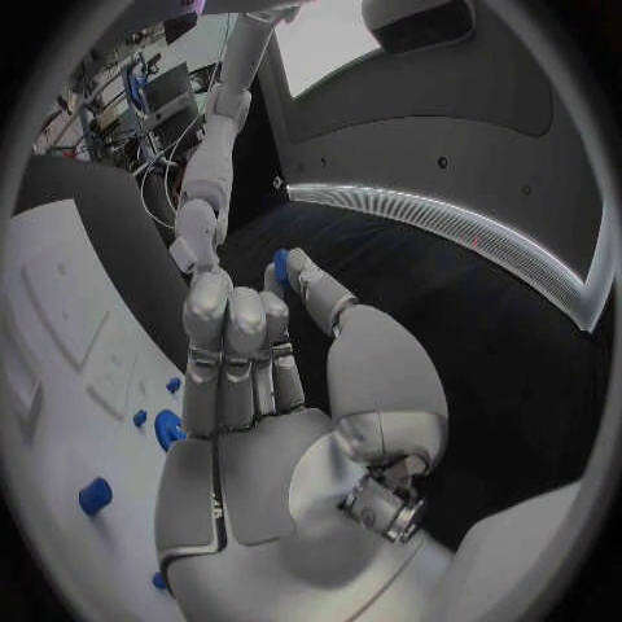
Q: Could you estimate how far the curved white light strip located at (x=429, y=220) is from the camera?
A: roughly 1.15 m
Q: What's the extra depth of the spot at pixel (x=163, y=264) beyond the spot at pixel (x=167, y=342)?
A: roughly 0.15 m
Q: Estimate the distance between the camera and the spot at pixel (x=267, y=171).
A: roughly 2.78 m
